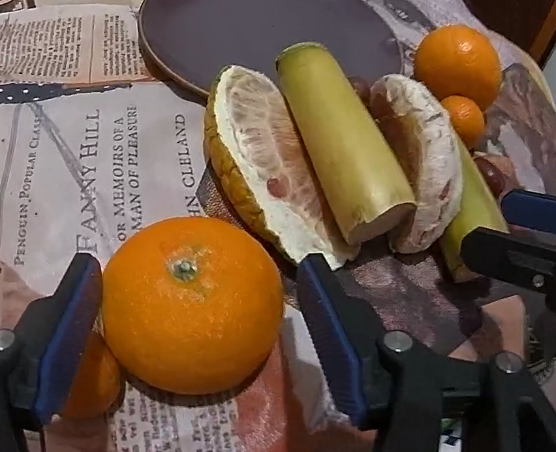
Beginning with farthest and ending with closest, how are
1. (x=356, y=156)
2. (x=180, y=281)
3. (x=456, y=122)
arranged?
(x=456, y=122), (x=356, y=156), (x=180, y=281)

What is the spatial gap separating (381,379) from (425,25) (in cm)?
37.3

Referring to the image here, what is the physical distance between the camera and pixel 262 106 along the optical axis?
0.194 m

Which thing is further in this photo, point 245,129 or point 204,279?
point 245,129

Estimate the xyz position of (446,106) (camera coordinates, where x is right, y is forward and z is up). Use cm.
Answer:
(10.9, 23.1, 7.0)

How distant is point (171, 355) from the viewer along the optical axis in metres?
0.112

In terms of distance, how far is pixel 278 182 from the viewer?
172 millimetres

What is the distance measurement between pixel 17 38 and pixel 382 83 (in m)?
0.241

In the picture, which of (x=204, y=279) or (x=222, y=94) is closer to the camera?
(x=204, y=279)

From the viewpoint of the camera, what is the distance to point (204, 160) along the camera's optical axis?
0.195m

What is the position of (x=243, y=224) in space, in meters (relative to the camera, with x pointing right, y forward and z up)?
(-0.015, 0.180, 0.001)

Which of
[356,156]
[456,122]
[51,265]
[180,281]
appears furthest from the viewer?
[456,122]

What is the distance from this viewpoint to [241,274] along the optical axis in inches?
4.86

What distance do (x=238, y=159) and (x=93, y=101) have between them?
95 millimetres

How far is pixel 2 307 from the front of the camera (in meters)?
0.132

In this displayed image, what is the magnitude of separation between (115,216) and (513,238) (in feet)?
0.543

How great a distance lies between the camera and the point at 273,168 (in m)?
0.174

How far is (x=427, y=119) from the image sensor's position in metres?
0.170

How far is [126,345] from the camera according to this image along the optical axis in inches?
4.50

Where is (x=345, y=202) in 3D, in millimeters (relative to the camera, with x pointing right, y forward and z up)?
(28, 163, 9)

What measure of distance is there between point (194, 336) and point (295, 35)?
9.47 inches

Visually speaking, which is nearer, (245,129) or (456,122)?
(245,129)

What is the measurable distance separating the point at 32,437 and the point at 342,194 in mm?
155
